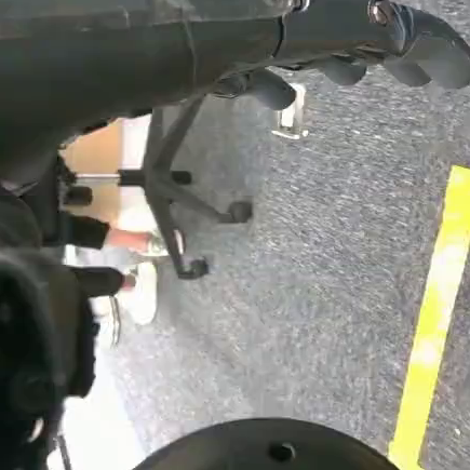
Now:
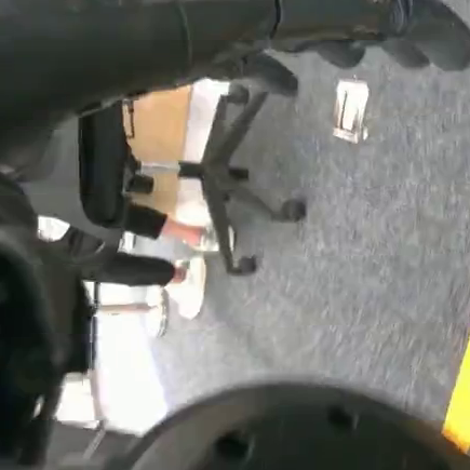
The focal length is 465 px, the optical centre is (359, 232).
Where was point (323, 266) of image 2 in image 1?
[275, 263]
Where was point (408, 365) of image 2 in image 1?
[364, 354]
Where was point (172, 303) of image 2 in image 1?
[123, 310]
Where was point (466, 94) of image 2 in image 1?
[397, 92]
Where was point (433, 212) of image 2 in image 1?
[376, 206]
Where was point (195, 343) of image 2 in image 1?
[151, 348]
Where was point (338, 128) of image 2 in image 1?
[278, 127]
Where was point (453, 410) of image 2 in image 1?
[408, 391]
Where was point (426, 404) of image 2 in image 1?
[383, 388]
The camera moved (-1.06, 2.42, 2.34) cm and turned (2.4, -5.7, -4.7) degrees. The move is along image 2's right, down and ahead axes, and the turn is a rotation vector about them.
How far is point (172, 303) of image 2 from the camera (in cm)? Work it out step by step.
Match in image 1: (123, 310)
Lens distortion: small
Corrected for the turn = (123, 310) rotated by (-2.4, 5.7, 4.7) degrees = (171, 309)
Disparity in y = 309 − 303 = 6 px, too small to triangulate
Depth by eye ≈ 152.8 cm
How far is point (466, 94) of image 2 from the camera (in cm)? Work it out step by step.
Match in image 1: (397, 92)
Lens distortion: small
Corrected for the turn = (397, 92) rotated by (-2.4, 5.7, 4.7) degrees = (454, 117)
Disparity in y = 117 − 94 = 23 px
Pixels from centre = 117 − 232 = -115 px
Depth = (focal length × move down − pixels from centre × move ahead) ÷ disparity = (465 × 2.42 − (-115) × 2.34) ÷ 23 = (1125.3 − (-269.1)) ÷ 23 = 1394.4 ÷ 23 = 60.6 cm
